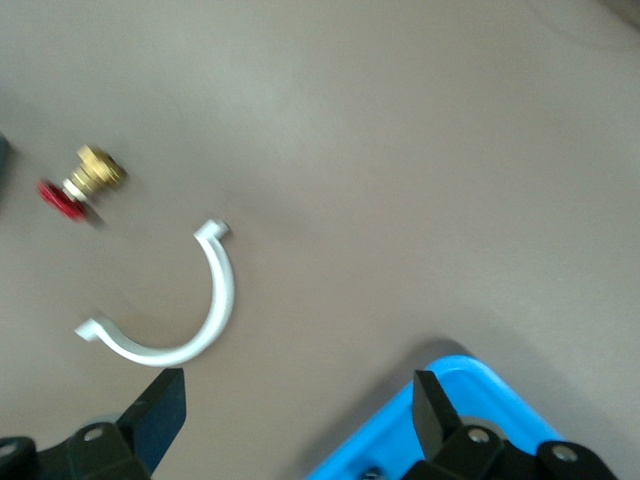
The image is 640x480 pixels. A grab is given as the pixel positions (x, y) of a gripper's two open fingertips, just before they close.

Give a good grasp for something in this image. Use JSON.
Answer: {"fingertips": [[476, 398], [507, 367]]}

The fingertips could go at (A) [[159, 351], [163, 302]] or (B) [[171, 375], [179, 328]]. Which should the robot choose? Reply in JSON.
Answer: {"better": "B", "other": "finger_hits_object"}

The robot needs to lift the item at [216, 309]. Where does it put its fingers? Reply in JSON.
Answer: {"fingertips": [[192, 328], [211, 355]]}

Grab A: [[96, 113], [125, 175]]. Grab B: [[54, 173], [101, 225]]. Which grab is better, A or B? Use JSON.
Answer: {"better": "B", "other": "slips"}

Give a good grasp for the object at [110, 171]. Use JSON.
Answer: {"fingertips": [[53, 165], [106, 214]]}

